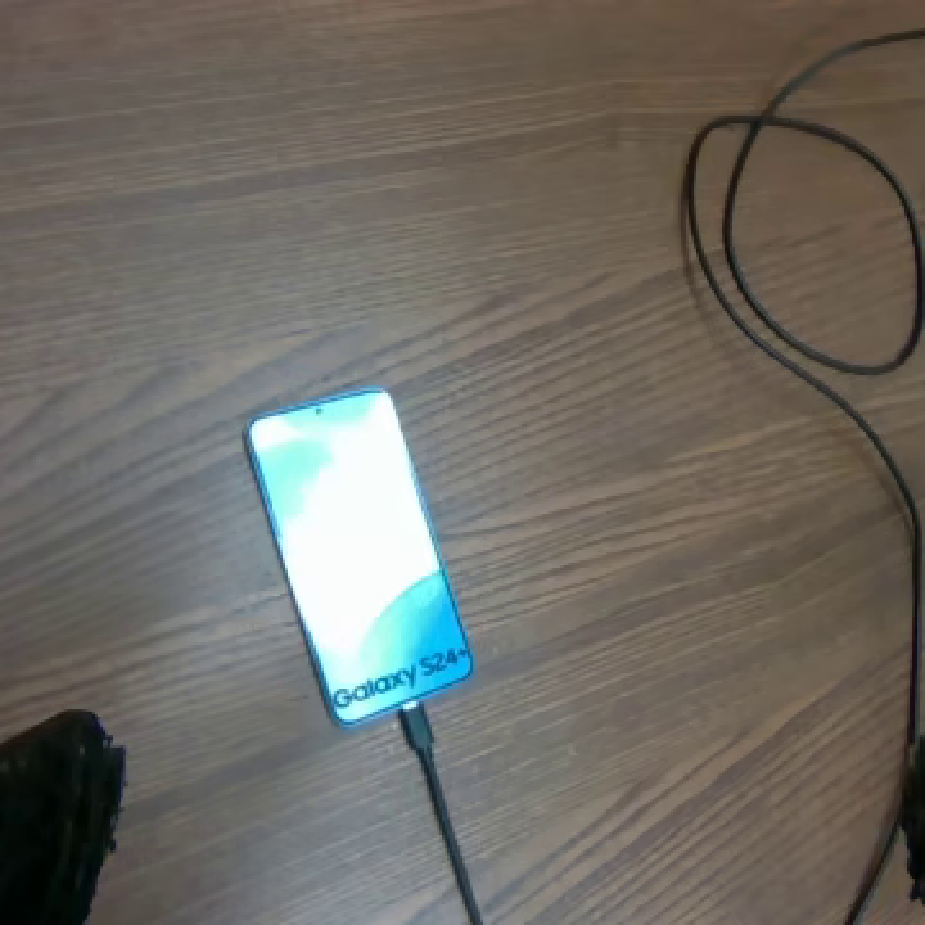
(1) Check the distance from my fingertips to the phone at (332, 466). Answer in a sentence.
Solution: From the end effector fingertips to the phone at (332, 466) it is 34.1 centimeters.
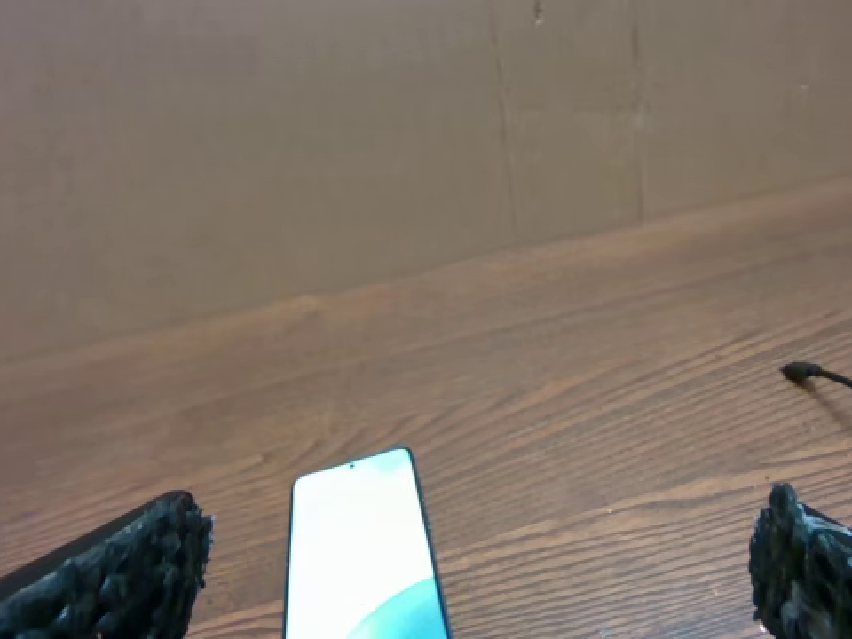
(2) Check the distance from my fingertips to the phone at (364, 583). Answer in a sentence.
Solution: From the end effector fingertips to the phone at (364, 583) it is 21.7 centimeters.
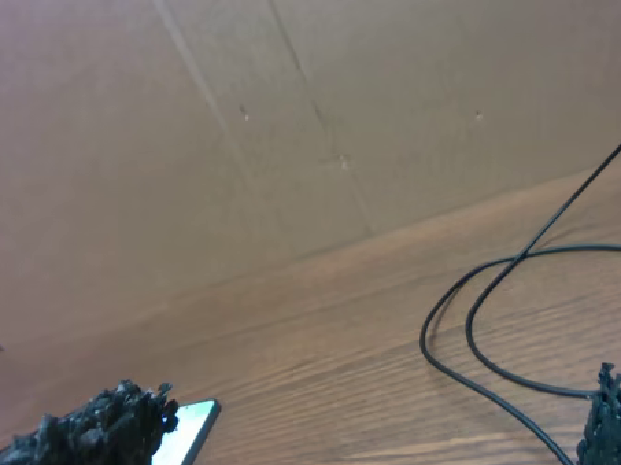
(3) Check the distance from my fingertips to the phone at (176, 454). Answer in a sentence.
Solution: From the end effector fingertips to the phone at (176, 454) it is 37.4 centimeters.
